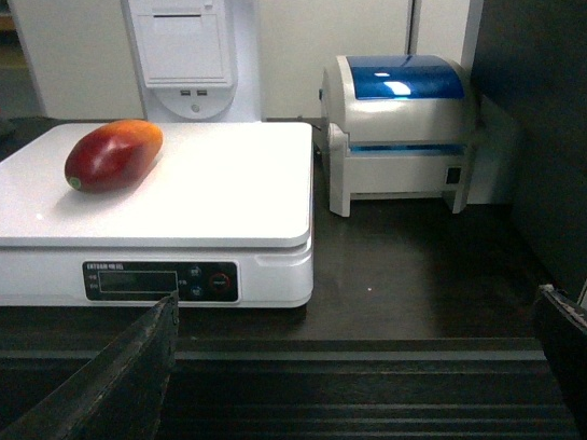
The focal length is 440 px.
In a 1x2 grid whose cells are indexed by decreasing x, which cell contains the mango seen at (112,153), column 0 or column 1?

Column 1

Taking min over x of the image's centre point and the dark cabinet seen at (560,82), which would be picked, the centre or the object?

The centre

If the mango seen at (112,153) were pushed a little toward the right edge of the frame, would it get farther from the centre?

No

